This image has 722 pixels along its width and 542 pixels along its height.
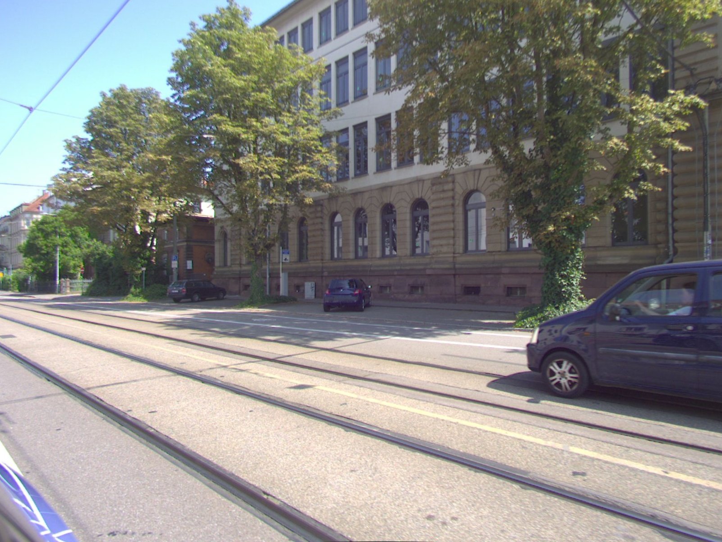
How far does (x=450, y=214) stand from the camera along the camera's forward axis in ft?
71.8

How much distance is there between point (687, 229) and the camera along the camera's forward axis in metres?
14.8

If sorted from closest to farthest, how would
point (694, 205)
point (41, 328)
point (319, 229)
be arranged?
point (41, 328), point (694, 205), point (319, 229)

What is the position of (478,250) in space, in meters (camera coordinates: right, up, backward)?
(5.65, 0.95, -21.31)

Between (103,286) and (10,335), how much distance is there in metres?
34.9

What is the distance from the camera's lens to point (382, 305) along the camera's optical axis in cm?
2203

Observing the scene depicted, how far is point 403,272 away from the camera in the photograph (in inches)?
938

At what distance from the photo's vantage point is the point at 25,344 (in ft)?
32.0

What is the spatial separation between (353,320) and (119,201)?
23454mm

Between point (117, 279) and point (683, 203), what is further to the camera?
point (117, 279)

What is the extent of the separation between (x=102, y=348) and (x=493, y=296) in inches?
612

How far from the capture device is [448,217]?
21908 mm

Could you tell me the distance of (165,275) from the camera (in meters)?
48.8

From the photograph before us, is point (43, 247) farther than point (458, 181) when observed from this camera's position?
Yes

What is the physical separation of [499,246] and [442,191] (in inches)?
164

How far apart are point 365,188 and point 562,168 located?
1531 cm

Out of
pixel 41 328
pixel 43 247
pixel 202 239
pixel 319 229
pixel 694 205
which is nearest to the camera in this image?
pixel 41 328

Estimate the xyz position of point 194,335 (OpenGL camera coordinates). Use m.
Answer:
(-4.08, -1.55, -11.30)

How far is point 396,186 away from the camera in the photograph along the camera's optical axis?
24.6 meters

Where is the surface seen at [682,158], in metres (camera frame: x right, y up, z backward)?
(11.01, 3.75, -14.89)

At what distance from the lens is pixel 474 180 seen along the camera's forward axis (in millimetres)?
21024

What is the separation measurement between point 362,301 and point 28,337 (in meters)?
11.6

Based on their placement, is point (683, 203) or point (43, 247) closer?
point (683, 203)
